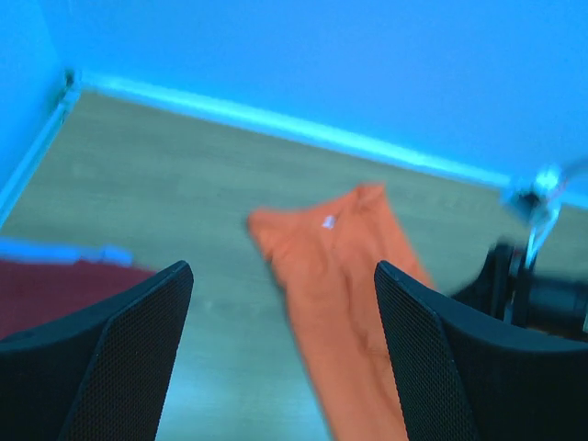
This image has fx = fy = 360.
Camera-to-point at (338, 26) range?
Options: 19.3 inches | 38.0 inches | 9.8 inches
19.3 inches
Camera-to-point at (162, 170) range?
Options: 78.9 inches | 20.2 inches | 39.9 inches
20.2 inches
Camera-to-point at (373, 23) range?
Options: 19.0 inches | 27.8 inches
19.0 inches
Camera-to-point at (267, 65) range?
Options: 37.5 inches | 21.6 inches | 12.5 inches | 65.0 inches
21.6 inches
